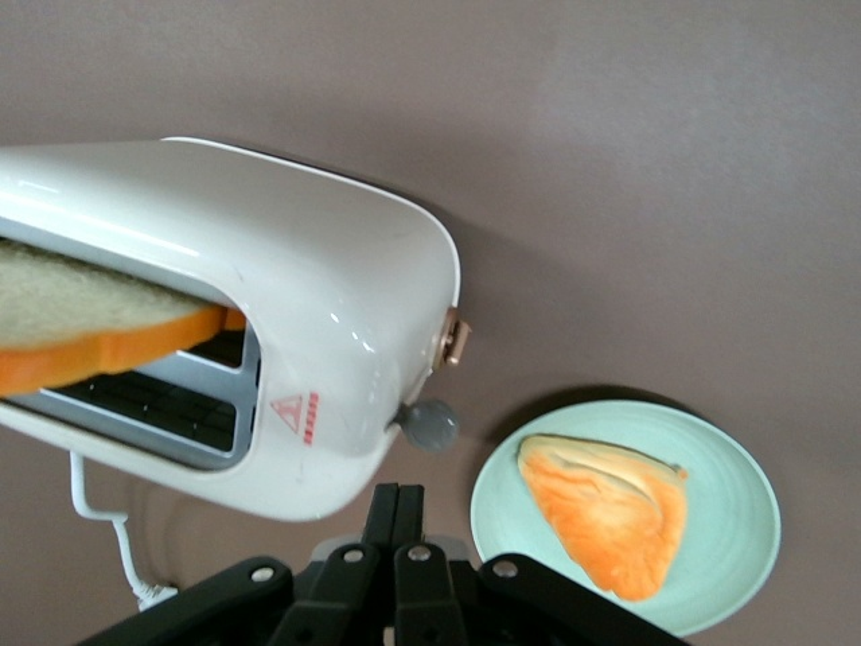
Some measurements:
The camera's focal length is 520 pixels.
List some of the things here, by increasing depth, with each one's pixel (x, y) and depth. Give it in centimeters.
- bread slice: [63, 320], 16.3 cm
- white toaster: [346, 291], 19.2 cm
- bread slice: [620, 513], 32.1 cm
- light green plate: [729, 549], 35.5 cm

